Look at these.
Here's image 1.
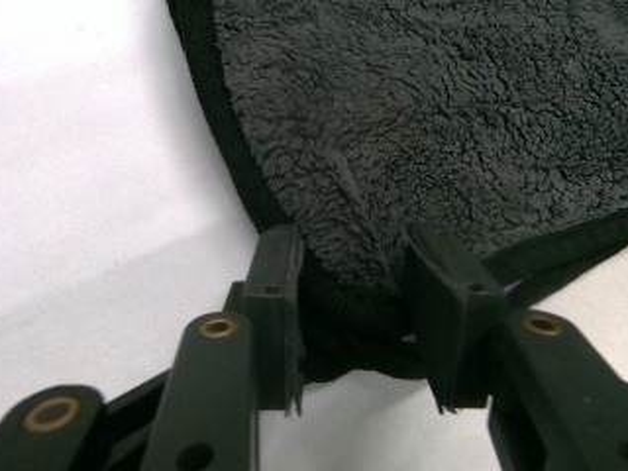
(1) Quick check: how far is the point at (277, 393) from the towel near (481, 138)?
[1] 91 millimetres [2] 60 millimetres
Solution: [1] 91 millimetres
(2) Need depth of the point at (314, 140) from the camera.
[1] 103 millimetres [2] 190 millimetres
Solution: [1] 103 millimetres
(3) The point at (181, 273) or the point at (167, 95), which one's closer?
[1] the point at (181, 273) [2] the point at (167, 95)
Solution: [1] the point at (181, 273)
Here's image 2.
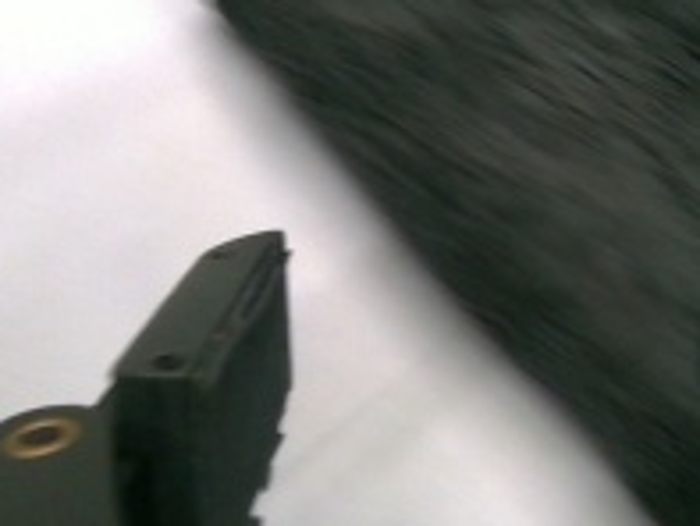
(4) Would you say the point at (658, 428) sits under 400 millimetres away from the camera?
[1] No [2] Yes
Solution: [2] Yes
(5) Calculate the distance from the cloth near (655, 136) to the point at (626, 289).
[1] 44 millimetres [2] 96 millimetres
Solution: [1] 44 millimetres
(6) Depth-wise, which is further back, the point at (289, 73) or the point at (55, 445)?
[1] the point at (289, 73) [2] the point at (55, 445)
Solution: [1] the point at (289, 73)
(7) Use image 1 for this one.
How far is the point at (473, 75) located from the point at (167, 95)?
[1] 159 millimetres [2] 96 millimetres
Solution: [2] 96 millimetres
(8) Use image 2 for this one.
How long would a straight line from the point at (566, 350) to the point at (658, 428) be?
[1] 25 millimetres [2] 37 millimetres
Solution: [1] 25 millimetres
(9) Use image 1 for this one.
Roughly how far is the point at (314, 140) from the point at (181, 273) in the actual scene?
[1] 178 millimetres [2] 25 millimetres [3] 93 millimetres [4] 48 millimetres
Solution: [4] 48 millimetres
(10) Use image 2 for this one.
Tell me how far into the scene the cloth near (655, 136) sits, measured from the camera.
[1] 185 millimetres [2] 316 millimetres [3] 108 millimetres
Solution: [1] 185 millimetres
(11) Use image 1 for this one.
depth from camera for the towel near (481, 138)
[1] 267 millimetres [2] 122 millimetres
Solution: [2] 122 millimetres
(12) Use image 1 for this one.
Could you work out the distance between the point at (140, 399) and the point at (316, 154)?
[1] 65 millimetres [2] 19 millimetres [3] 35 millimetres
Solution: [1] 65 millimetres
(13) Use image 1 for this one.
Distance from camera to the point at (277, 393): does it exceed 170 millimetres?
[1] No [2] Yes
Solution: [1] No
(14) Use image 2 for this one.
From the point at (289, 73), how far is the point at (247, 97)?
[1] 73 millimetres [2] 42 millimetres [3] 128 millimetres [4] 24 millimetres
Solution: [4] 24 millimetres
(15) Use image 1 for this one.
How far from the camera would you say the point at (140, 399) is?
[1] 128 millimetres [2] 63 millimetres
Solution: [2] 63 millimetres
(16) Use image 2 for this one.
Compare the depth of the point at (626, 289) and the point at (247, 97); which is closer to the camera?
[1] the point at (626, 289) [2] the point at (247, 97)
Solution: [1] the point at (626, 289)
